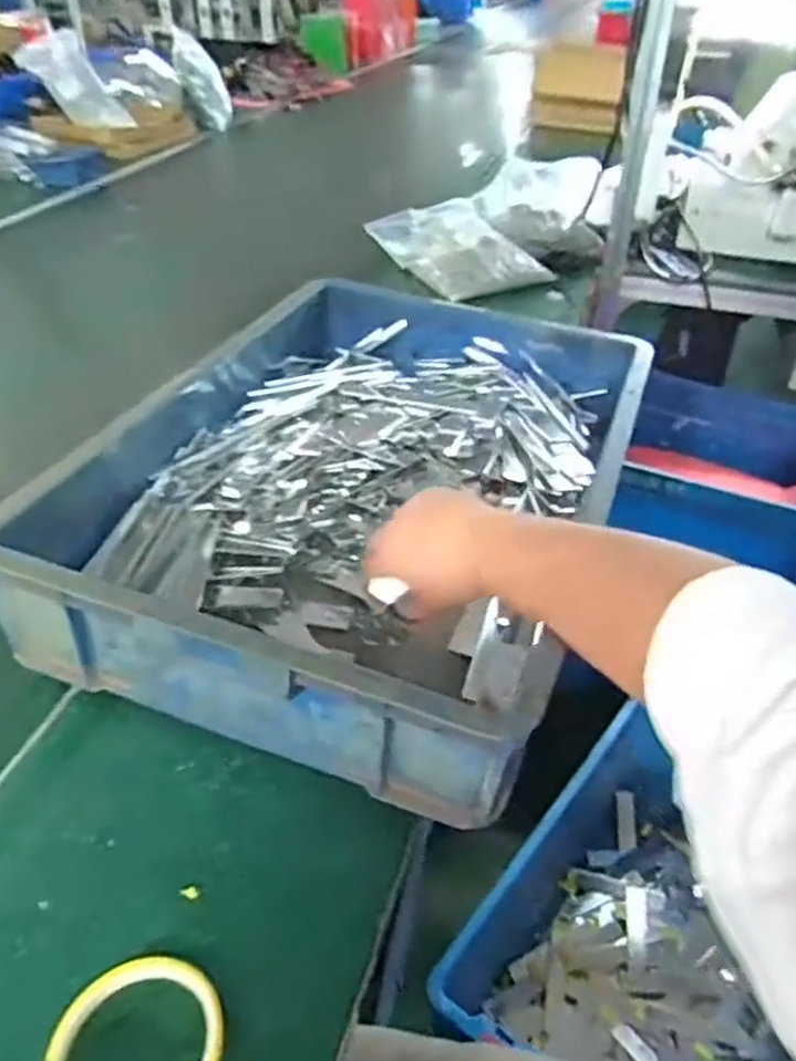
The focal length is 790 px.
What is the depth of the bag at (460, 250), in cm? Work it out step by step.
Edge pixels: (366, 225), (555, 278)
Physical size ≈ 34.5 cm
Apparent size = √((555 − 366)² + (278 − 225)²) = 196 px
Distance from the camera = focal length × physical size ÷ apparent size = 790 × 34.5 ÷ 196 = 139.1 cm
